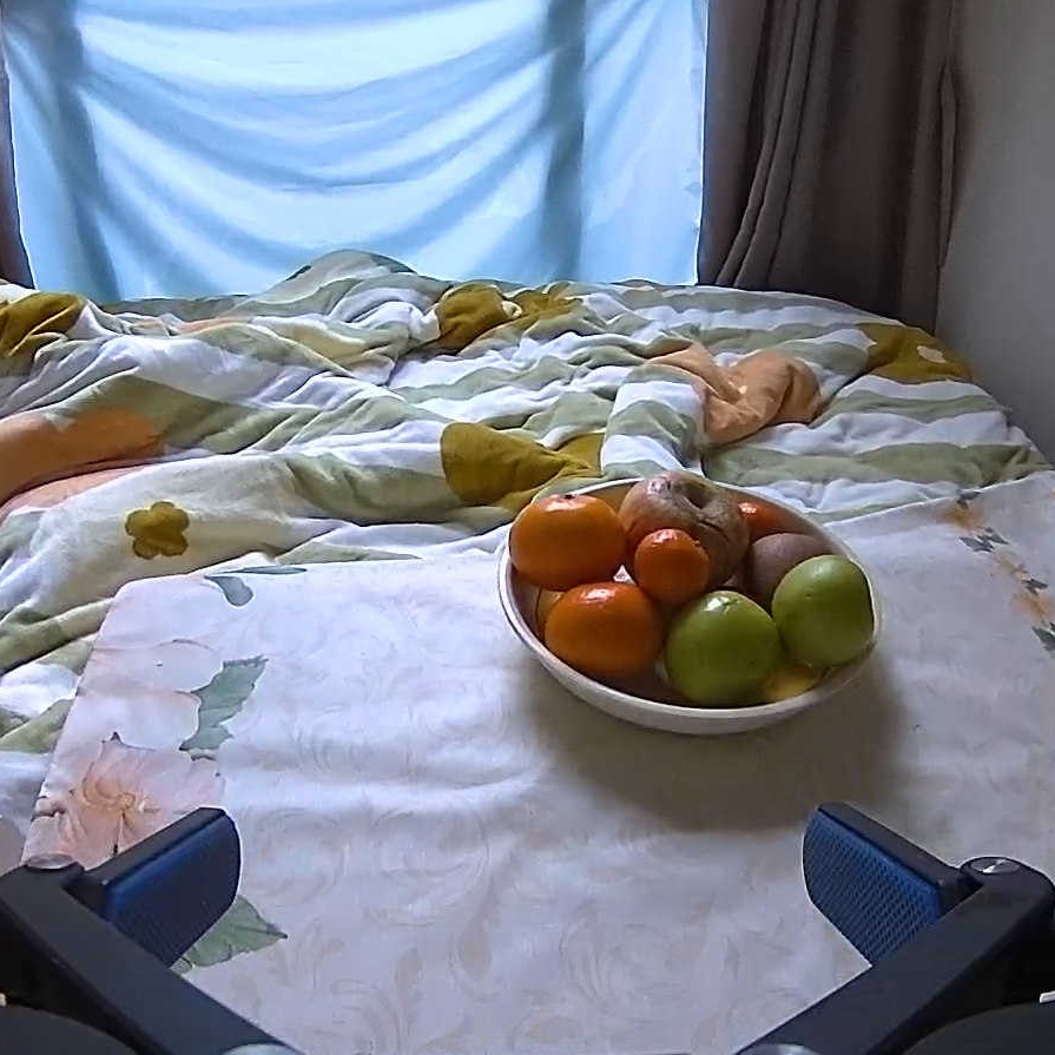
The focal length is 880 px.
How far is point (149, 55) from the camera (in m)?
1.211
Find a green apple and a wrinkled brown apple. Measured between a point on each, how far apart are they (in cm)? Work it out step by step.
Green apple: pixel (720, 645), depth ≈ 37.7 cm
Wrinkled brown apple: pixel (687, 501), depth ≈ 43.5 cm
Offset across the image ≈ 7.0 cm
Depth offset = 43.5 − 37.7 = 5.8 cm
Straight-line distance = √(offset across the image² + depth offset²) = √(7.0² + 5.8²) = 9.1 cm
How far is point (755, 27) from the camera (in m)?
1.162
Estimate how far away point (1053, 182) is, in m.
0.988
